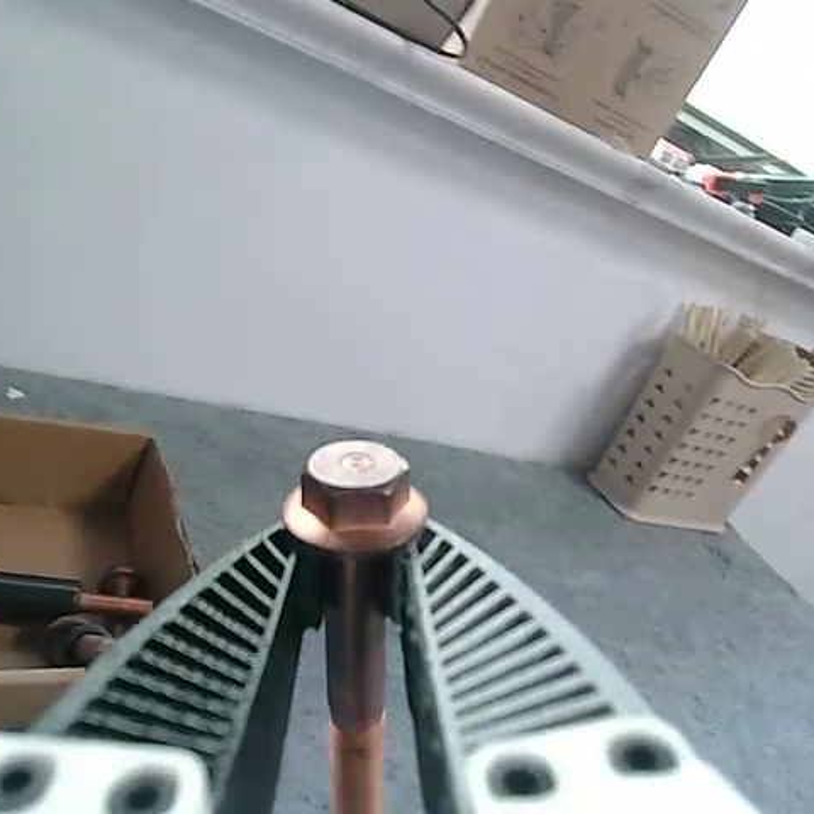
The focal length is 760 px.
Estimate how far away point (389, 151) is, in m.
0.493
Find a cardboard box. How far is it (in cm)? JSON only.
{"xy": [611, 66], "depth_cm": 53.6}
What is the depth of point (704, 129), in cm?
122.4
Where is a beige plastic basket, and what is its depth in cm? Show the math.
Location: (701, 431)
Edges: (652, 523), (742, 376)
Apparent size = √((742 − 652)² + (523 − 376)²) = 172 px
Actual size ≈ 15.9 cm
Distance = focal length × actual size ÷ apparent size = 760 × 15.9 ÷ 172 = 70.3 cm
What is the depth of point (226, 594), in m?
0.105
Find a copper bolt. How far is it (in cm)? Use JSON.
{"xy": [355, 509], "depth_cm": 11.5}
